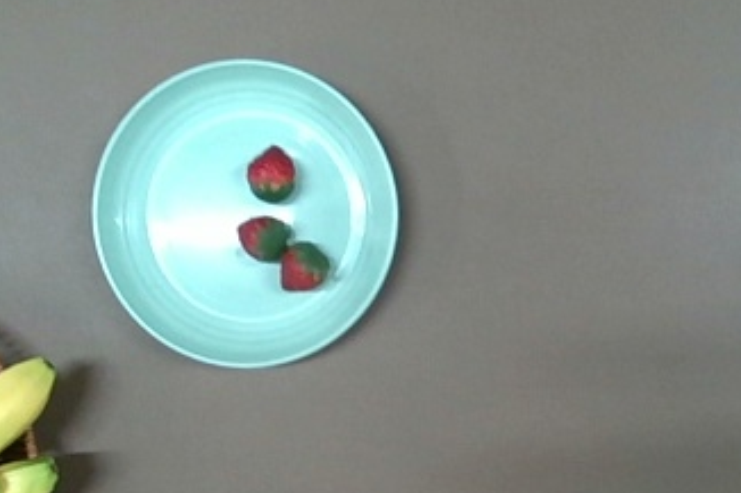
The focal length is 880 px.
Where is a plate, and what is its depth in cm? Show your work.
Location: (176, 246)
Endpoints: (245, 60), (245, 369)
Size in the image = 369 - 60 = 309 px
Physical size: about 20.0 cm
Depth = focal length * physical size / size in the image = 880 * 20.0 / 309 = 57.0 cm
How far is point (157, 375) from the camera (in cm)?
60.3
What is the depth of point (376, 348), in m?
0.598
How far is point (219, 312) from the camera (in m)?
0.590
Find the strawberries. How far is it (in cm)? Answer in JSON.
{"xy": [271, 173], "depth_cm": 56.1}
